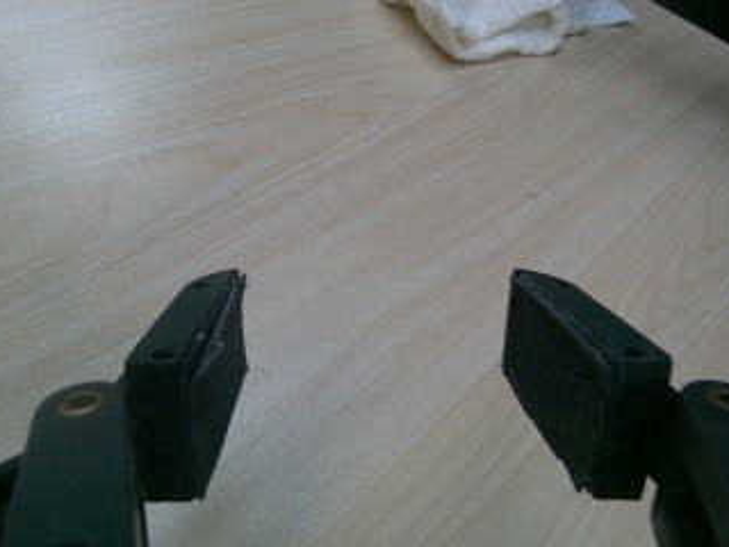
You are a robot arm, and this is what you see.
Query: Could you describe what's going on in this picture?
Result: Two dark gripper fingers are held open above a pale surface with a wood-grain pattern, with nothing between them. A folded whitish cloth lies near the top edge, and a dark area shows in the upper right corner.
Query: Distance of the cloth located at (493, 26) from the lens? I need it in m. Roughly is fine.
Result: 0.35 metres
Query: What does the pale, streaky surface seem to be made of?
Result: Wood or wood-look laminate
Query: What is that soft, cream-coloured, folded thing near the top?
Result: A folded cloth
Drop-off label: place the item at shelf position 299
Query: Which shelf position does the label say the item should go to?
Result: The label says it should go to shelf position 299.
